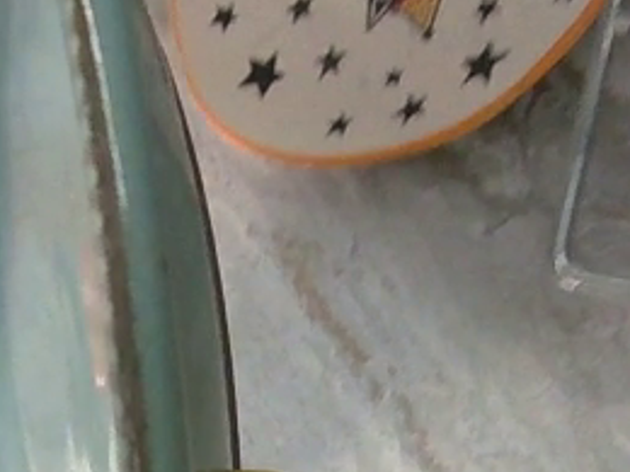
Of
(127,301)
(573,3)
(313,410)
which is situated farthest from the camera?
(313,410)

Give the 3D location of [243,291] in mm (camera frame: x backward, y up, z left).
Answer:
(-414, -24, 32)

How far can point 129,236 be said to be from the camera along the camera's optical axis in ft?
0.207

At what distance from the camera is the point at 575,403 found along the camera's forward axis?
1.086ft

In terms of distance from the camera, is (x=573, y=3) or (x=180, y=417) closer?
(x=180, y=417)

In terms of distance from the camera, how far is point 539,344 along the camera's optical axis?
1.122 feet

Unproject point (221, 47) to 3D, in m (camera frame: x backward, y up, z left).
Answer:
(-0.428, 0.087, 0.043)

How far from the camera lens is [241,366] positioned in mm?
405

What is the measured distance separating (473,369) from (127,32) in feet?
0.985

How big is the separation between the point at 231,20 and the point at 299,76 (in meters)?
0.051

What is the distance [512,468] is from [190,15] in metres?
0.242

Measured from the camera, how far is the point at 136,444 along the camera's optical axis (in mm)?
63

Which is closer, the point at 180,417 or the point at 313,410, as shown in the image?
the point at 180,417

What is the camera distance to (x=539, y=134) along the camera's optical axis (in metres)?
0.357

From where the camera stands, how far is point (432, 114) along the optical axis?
357 mm

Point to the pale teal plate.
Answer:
[42,73]

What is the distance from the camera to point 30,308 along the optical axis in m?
0.154

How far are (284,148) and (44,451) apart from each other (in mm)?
244
